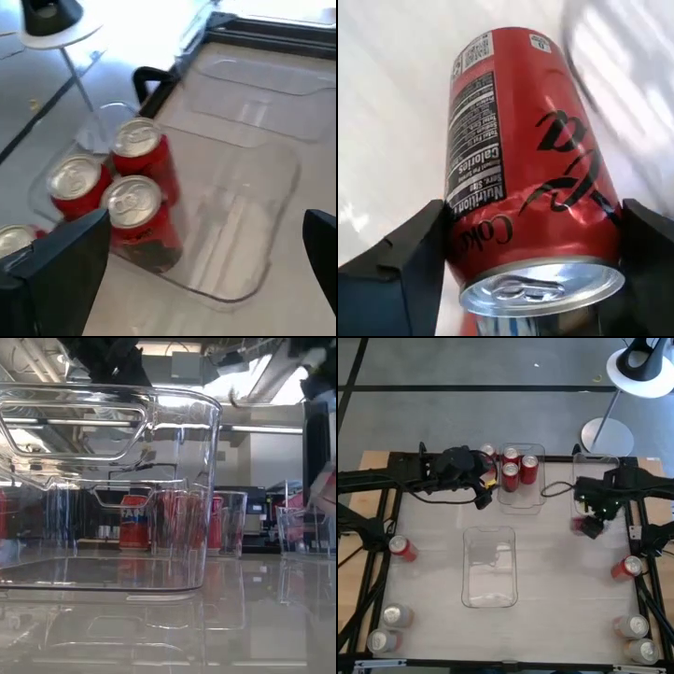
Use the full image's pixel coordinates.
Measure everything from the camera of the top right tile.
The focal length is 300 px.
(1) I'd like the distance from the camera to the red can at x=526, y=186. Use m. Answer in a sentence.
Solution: Along the camera's viewing axis, the red can at x=526, y=186 is 0.091 m out.
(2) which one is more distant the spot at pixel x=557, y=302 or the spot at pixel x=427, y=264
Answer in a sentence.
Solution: From the camera's viewpoint, the farther of the spot at pixel x=557, y=302 and the spot at pixel x=427, y=264 is the spot at pixel x=557, y=302.
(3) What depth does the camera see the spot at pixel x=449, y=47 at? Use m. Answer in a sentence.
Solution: Relative to the camera, the spot at pixel x=449, y=47 sits at a depth of 0.251 m.
